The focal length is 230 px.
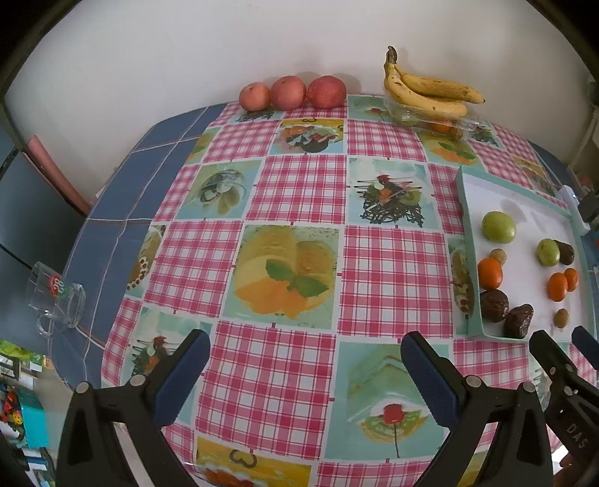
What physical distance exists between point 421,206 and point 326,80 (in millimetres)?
312

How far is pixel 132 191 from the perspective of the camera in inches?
14.11

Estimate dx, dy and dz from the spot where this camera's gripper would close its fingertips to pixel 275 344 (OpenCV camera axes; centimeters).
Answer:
(-2.6, 4.2, 8.0)

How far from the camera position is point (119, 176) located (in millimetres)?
404

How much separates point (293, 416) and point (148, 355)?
0.180 m

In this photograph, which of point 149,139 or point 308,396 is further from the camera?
point 149,139

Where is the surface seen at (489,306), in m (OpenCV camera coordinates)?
(0.186, 0.043, 0.172)

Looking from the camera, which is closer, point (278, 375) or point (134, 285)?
point (278, 375)

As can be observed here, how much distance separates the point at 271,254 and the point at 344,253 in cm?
8.0

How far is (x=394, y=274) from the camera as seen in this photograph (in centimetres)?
22.9

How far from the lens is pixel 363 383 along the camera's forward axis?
184mm

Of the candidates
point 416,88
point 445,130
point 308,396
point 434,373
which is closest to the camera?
point 434,373

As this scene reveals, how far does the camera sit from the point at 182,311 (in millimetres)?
236

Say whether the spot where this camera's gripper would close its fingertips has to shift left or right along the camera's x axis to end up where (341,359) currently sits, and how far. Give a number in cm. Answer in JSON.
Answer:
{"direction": "right", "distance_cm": 3.6}

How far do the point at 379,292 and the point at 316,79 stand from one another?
16.21 inches

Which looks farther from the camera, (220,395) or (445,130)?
(445,130)

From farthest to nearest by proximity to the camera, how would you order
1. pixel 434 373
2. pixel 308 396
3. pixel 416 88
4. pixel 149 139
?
pixel 149 139 > pixel 416 88 > pixel 308 396 > pixel 434 373

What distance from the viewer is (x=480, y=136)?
32.6 centimetres

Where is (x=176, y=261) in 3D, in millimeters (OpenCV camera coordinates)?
(-165, -3, 267)

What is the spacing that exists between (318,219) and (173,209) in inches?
8.91

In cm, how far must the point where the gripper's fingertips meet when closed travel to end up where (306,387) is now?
9.6

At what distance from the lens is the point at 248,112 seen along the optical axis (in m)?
0.423

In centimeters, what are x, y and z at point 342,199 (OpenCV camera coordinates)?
(4.9, -8.1, 27.9)

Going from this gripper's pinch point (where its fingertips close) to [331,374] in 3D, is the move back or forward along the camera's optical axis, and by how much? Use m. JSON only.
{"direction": "forward", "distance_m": 0.061}

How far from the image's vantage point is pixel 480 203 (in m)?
0.248

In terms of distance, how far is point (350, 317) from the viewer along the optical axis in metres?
0.216

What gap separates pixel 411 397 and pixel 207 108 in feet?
2.335
